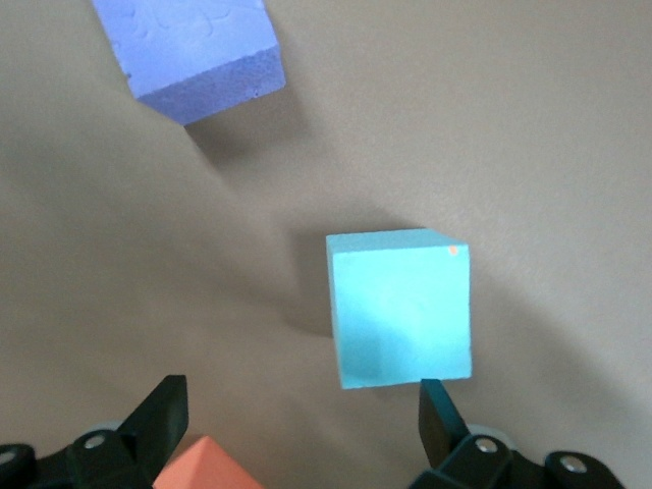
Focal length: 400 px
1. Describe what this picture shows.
A light blue cube, a purplish-blue block and part of an orange object sit on a plain greyish-beige surface, with two black gripper fingers at the bottom edge.
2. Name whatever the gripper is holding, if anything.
Nothing, as far as can be seen
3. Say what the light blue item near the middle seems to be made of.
It seems to be made of foam or a similar matte material.
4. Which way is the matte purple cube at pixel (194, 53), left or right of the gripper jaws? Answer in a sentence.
Compared with the jaws, the matte purple cube at pixel (194, 53) is off to the left.
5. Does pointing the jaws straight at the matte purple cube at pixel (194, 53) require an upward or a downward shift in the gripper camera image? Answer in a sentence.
In the wrist camera image, pointing straight at the matte purple cube at pixel (194, 53) requires the gripper to move up.
